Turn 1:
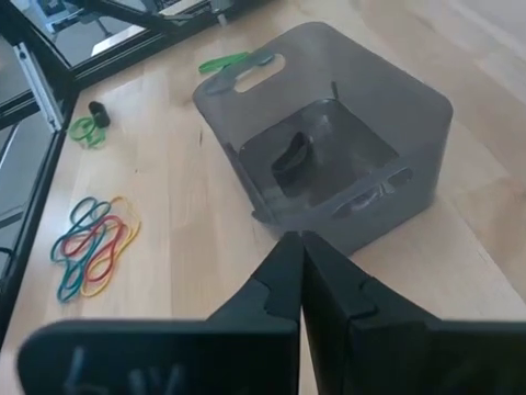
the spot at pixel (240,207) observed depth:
33.4 cm
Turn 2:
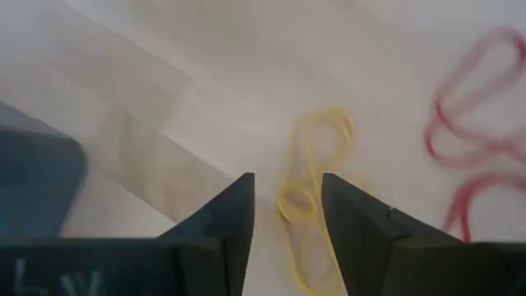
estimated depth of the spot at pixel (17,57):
21.6 cm
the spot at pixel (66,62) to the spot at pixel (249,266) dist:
20.9 cm
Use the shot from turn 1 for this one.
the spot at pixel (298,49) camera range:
33.4 cm
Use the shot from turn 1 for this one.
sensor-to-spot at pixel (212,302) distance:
28.3 cm
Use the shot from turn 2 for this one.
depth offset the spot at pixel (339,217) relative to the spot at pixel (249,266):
-8.8 cm
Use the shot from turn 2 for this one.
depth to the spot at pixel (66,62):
20.9 cm
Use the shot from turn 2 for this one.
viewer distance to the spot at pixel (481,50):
16.6 cm
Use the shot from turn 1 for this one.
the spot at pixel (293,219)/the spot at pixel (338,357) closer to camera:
The spot at pixel (338,357)
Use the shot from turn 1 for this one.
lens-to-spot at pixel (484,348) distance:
3.4 cm
